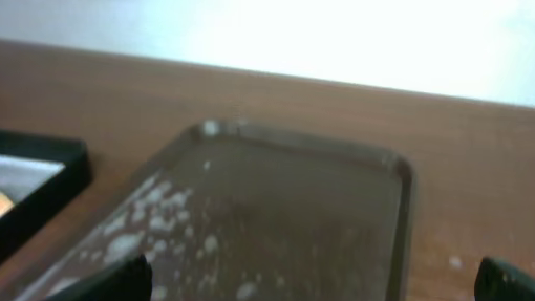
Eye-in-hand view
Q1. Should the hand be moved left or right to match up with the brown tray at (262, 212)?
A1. left

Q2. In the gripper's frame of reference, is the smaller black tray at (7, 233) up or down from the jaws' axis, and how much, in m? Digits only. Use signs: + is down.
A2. 0.117

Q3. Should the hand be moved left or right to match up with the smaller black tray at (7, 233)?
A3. left

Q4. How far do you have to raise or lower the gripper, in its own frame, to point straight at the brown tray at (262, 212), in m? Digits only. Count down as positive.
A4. 0.129

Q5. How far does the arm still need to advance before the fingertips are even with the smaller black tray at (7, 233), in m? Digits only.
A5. 0.160

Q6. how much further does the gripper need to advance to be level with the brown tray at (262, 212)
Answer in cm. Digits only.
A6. 21.0

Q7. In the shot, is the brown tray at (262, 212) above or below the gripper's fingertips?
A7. above

